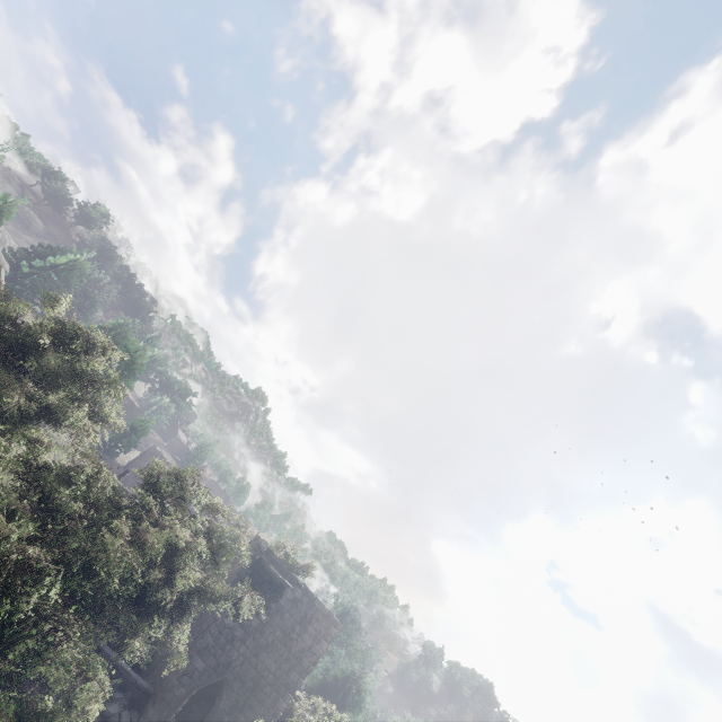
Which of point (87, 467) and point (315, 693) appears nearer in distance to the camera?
point (87, 467)

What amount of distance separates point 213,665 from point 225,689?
1.43 meters

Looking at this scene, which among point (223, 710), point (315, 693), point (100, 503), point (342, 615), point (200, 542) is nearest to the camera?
point (100, 503)

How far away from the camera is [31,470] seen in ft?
32.6

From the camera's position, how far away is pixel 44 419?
15766 millimetres

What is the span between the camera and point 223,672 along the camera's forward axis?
18.9m

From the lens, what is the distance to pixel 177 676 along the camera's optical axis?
18.1 meters

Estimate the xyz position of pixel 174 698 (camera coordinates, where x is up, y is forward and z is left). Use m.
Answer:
(-16.57, 17.70, 9.16)

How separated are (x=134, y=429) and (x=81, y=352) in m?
25.0

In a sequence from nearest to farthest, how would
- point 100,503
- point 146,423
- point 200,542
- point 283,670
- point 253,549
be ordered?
point 100,503, point 200,542, point 283,670, point 253,549, point 146,423

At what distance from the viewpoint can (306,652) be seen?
69.3 feet

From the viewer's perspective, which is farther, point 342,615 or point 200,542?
point 342,615

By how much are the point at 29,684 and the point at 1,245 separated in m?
72.4

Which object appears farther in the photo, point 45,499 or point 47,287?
point 47,287

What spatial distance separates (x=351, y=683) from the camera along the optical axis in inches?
1246

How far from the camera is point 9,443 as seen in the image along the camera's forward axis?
12508 millimetres

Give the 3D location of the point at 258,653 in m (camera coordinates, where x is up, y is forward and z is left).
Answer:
(-16.12, 19.88, 5.62)

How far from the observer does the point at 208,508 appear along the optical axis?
1616cm

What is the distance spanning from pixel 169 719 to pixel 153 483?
1358cm

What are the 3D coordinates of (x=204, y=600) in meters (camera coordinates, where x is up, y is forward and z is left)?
(-8.26, 12.44, 5.38)

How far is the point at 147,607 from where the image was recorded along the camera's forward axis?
1239 centimetres

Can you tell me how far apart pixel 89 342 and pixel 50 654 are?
12.3 metres

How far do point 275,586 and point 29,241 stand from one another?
91523mm
